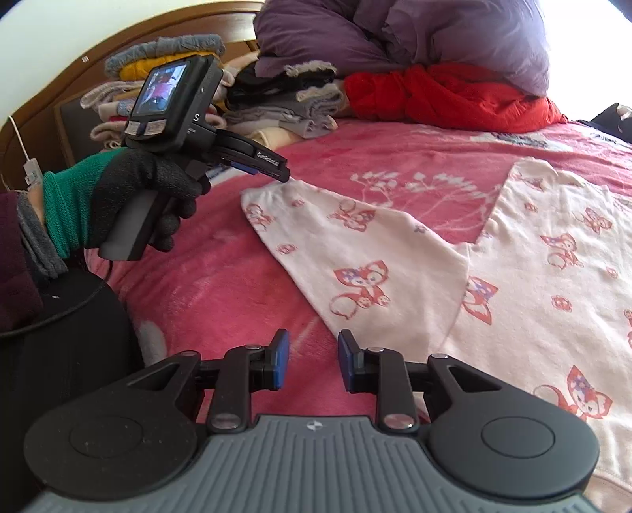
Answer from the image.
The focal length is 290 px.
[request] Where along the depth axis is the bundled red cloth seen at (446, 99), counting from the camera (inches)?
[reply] The camera is 18.1 in from the bundled red cloth seen at (446, 99).
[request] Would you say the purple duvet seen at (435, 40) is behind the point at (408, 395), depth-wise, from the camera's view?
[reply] Yes.
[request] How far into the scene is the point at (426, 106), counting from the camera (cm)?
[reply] Maybe 49.4 cm.
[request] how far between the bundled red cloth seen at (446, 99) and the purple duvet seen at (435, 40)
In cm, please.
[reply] It's about 15.9 cm.
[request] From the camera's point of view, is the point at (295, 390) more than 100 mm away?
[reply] Yes.
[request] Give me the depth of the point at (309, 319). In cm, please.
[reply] It's roughly 18.1 cm from the lens.
